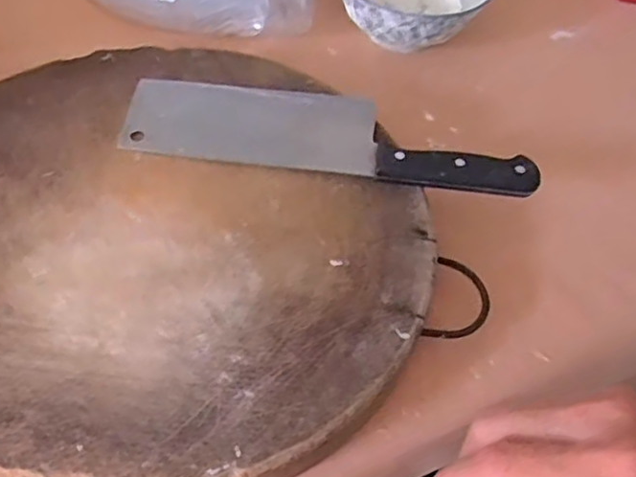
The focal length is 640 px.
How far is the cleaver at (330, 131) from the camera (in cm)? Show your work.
Edges: (125, 115), (535, 165)
Real span ≈ 29.8 cm
Span in the image = √((535 - 125)² + (165 - 115)²) = 413 px
Depth = focal length · real span / span in the image = 640 · 29.8 / 413 = 46.2 cm
